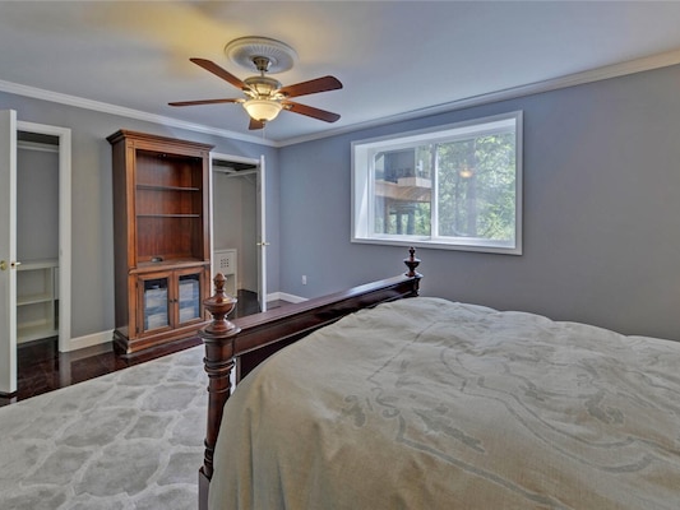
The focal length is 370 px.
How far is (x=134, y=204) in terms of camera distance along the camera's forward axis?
3568 mm

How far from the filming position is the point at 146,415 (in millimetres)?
2380

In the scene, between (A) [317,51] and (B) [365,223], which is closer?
(A) [317,51]

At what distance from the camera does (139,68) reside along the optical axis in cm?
280

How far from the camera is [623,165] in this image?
2.80 meters

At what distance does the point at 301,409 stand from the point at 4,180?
10.0ft

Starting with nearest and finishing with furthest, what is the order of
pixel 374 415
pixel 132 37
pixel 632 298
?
pixel 374 415
pixel 132 37
pixel 632 298

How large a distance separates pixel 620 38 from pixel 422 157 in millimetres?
2000

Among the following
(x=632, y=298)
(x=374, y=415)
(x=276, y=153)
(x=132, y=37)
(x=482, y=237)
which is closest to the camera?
(x=374, y=415)

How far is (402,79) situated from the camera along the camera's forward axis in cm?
301

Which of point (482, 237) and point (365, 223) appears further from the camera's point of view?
point (365, 223)

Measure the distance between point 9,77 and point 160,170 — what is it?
4.62 ft

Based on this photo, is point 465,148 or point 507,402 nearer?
point 507,402

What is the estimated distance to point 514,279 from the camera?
336 cm

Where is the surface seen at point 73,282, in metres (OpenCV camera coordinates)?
(-2.57, 0.26, 3.57)

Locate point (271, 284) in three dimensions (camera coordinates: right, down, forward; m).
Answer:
(-1.02, 0.45, 5.49)

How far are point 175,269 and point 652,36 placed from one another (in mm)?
4276

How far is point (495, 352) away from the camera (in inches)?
57.1

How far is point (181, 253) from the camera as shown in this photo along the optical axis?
4374 millimetres

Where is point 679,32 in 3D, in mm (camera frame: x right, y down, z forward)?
(2104, -1380, 2269)

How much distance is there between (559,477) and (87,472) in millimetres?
2132

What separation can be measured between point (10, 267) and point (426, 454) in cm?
324

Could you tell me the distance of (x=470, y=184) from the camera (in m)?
3.74
